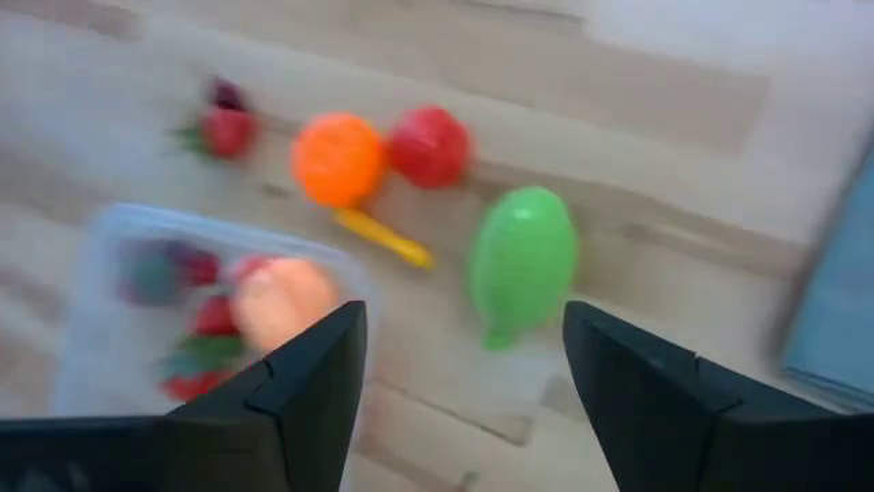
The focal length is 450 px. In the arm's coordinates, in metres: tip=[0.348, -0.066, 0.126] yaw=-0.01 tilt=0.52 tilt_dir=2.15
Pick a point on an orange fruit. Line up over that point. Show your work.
Orange fruit: pixel (339, 156)
Spot straight below the gripper: (525, 300)
Offset right in the picture ≈ -0.095 m
Offset up in the picture ≈ 0.074 m
Picture right, in the arm's axes = (cos(yaw), sin(yaw)) = (cos(-0.01), sin(-0.01)) = (1.000, -0.010)
Picture up, in the arm's axes = (-sin(yaw), cos(yaw)) = (0.010, 1.000)
Move = offset right × picture right + offset up × picture up = -0.095 × (1.000, -0.010) + 0.074 × (0.010, 1.000) = (-0.094, 0.075) m
New position = tip + move = (0.348, -0.066) + (-0.094, 0.075) = (0.254, 0.009) m
Distance to move = √((-0.094)² + 0.075²) = 0.120 m
Lined up before the move (within 0.02 m)? 0.120 ≥ 0.02, so no
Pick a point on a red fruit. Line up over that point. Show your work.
Red fruit: pixel (429, 145)
Spot straight below the gripper: (525, 300)
Offset right in the picture ≈ -0.045 m
Offset up in the picture ≈ 0.075 m
Picture right, in the arm's axes = (cos(yaw), sin(yaw)) = (cos(-0.01), sin(-0.01)) = (1.000, -0.010)
Picture up, in the arm's axes = (-sin(yaw), cos(yaw)) = (0.010, 1.000)
Move = offset right × picture right + offset up × picture up = -0.045 × (1.000, -0.010) + 0.075 × (0.010, 1.000) = (-0.044, 0.075) m
New position = tip + move = (0.348, -0.066) + (-0.044, 0.075) = (0.304, 0.009) m
Distance to move = √((-0.044)² + 0.075²) = 0.087 m
Lined up before the move (within 0.02 m)? 0.087 ≥ 0.02, so no
